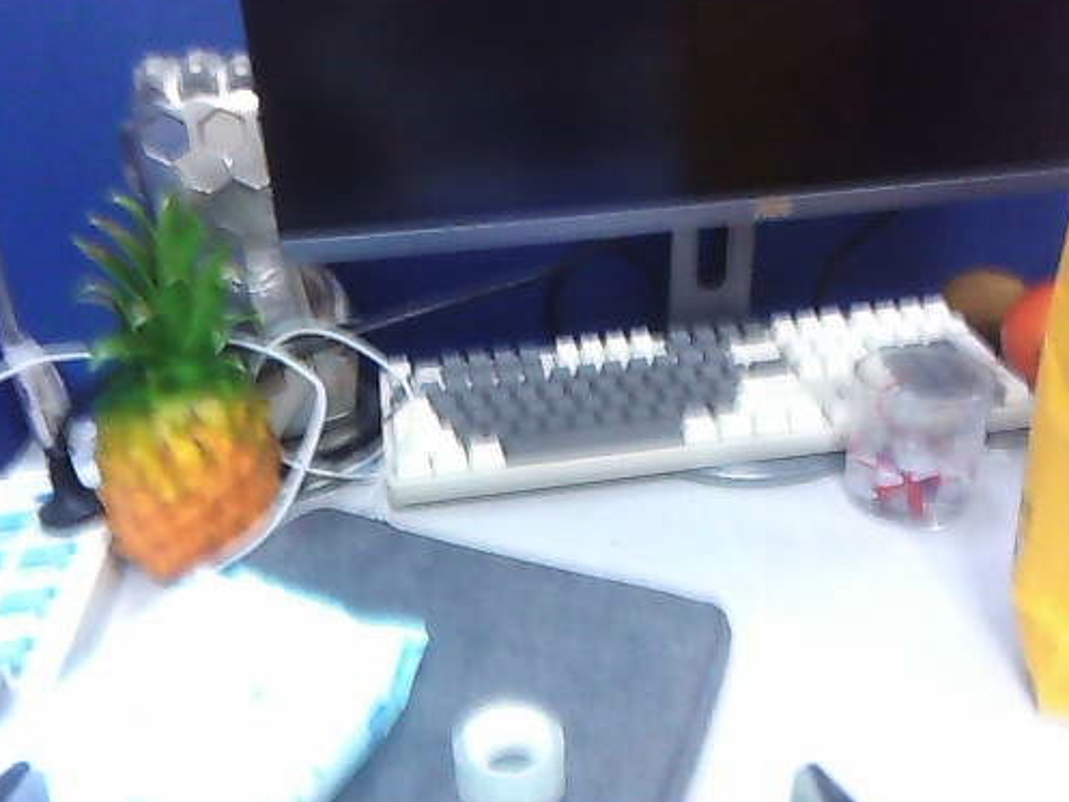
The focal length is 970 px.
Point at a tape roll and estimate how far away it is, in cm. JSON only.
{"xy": [512, 762], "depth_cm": 40.1}
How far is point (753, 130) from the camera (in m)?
0.598
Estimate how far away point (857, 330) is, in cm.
72.6
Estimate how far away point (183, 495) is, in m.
0.524
